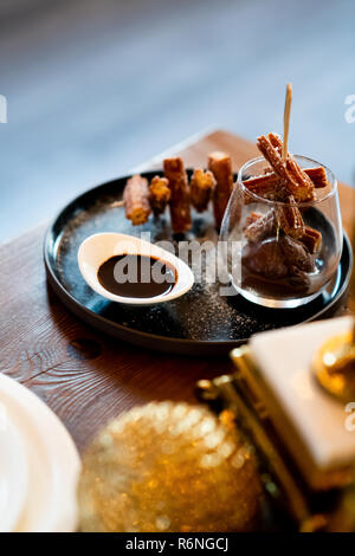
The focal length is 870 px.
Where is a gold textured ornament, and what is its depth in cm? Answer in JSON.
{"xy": [169, 472], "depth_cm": 49.9}
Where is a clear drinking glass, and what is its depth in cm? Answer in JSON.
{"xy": [278, 250], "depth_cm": 62.0}
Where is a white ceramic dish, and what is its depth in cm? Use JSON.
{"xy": [129, 246], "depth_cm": 67.3}
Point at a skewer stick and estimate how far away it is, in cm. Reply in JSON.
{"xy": [286, 118], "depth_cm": 57.2}
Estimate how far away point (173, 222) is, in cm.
72.9
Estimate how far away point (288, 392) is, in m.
0.44
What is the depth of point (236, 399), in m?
0.49
